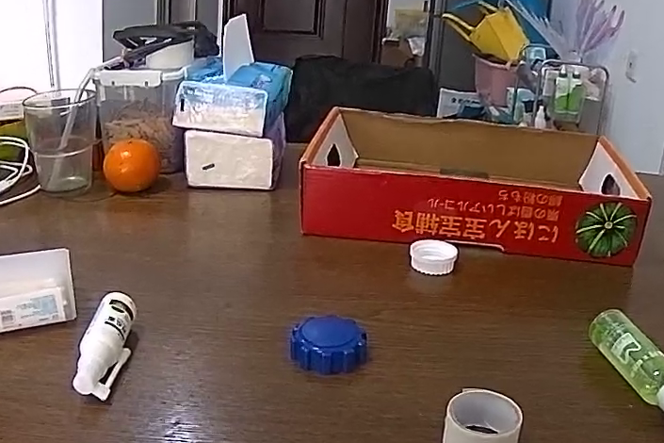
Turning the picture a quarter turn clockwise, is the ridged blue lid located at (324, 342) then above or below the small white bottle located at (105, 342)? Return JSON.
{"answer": "below"}
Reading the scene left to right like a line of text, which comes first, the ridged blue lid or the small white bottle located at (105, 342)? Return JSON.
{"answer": "the small white bottle"}
